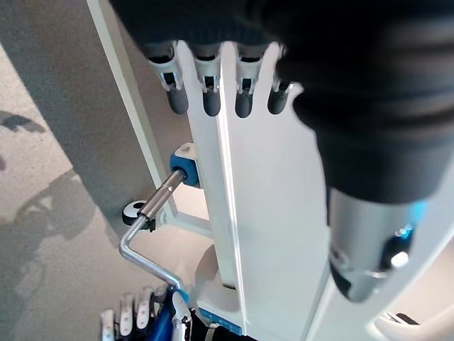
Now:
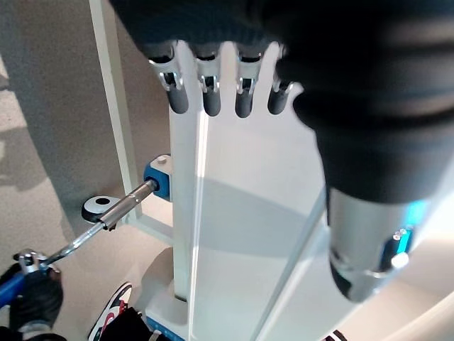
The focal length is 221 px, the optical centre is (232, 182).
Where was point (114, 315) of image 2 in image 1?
hidden
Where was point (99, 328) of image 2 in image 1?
hidden
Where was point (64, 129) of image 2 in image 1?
[92, 142]
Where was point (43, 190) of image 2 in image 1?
[84, 202]
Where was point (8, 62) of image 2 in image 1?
[30, 86]
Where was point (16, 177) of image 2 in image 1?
[59, 194]
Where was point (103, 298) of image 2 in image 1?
hidden
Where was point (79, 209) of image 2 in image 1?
[119, 216]
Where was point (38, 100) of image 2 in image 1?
[64, 118]
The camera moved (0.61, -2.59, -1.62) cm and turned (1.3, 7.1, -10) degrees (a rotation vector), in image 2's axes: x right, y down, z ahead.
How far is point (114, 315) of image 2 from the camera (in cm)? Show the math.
In image 1: hidden, so can't triangulate
Estimated depth ≈ 81.8 cm
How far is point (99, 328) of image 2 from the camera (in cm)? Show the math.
In image 1: hidden, so can't triangulate
Estimated depth ≈ 79.3 cm
